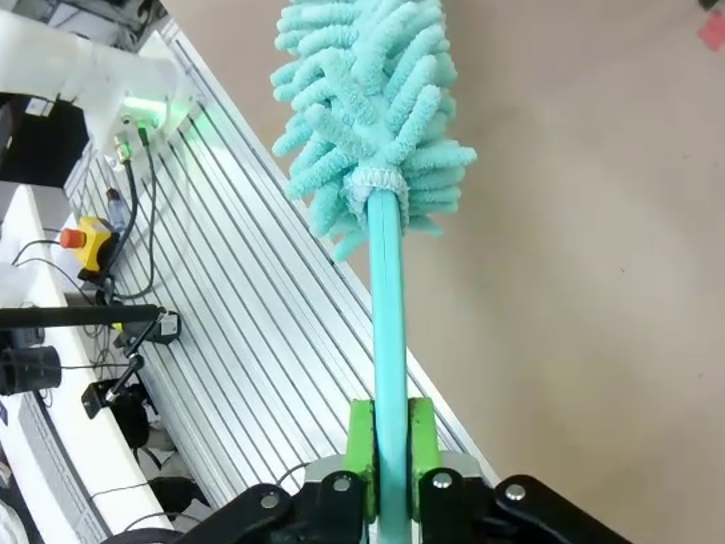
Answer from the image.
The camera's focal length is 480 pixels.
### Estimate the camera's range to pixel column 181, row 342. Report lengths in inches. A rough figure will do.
around 29 inches

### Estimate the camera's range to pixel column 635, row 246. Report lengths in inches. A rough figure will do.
around 13 inches

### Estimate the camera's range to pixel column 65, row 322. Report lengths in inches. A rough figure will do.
around 19 inches

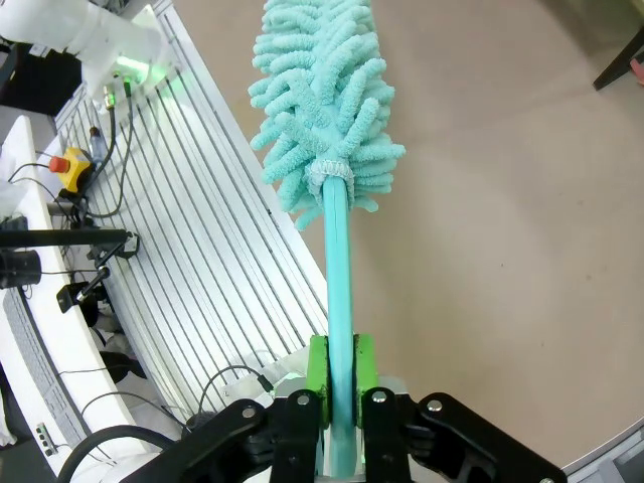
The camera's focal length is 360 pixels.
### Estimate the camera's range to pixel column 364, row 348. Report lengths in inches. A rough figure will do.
around 5 inches

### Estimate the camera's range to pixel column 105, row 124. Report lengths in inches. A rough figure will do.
around 27 inches

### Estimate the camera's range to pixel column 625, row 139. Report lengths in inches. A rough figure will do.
around 12 inches

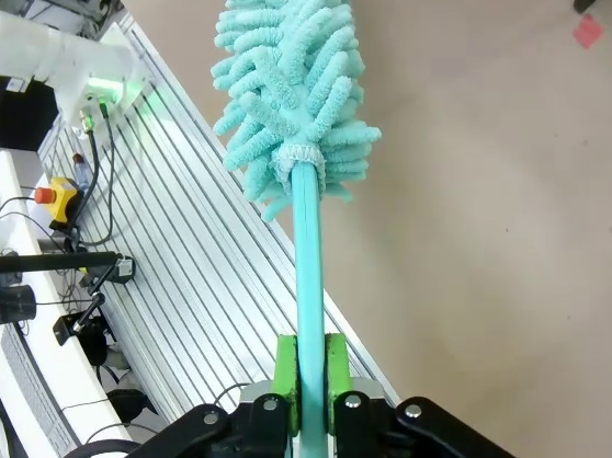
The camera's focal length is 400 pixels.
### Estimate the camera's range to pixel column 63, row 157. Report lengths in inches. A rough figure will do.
around 32 inches

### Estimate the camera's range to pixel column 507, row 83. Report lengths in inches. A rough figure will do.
around 13 inches

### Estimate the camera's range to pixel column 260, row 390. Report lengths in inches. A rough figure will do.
around 5 inches

